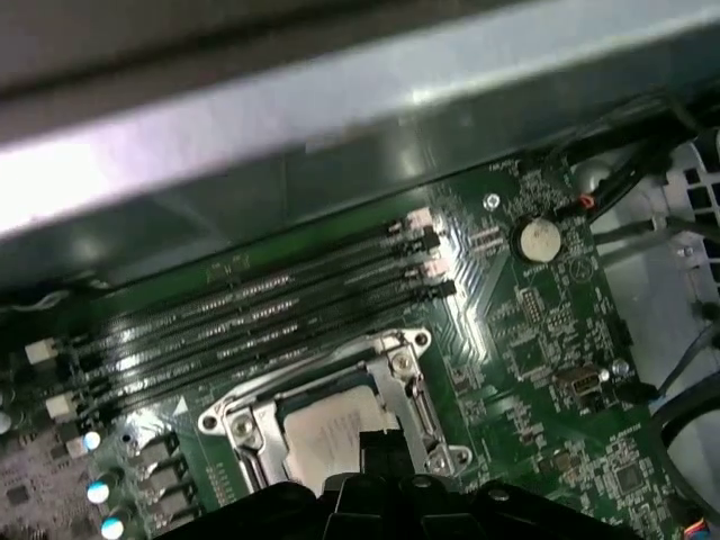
How far away does the cpu at x=324, y=432 sit from the point where this was shot?
=> around 18.0 centimeters
Taking depth into account, what's the distance between the cpu at x=324, y=432 and the coin battery at x=537, y=239?
=> around 12.4 centimeters
Need to know the nearer one: the coin battery at x=537, y=239 or the surface at x=107, y=378.
=> the surface at x=107, y=378
Guess how far the surface at x=522, y=304 is from the lens.
=> around 20.3 centimeters
Report the depth value at the surface at x=492, y=381.
=> around 20.0 centimeters
I'm checking: the surface at x=424, y=218 further than 43 centimeters from the camera?
=> no
camera to the surface at x=251, y=518 longer than camera to the surface at x=152, y=320?
=> no
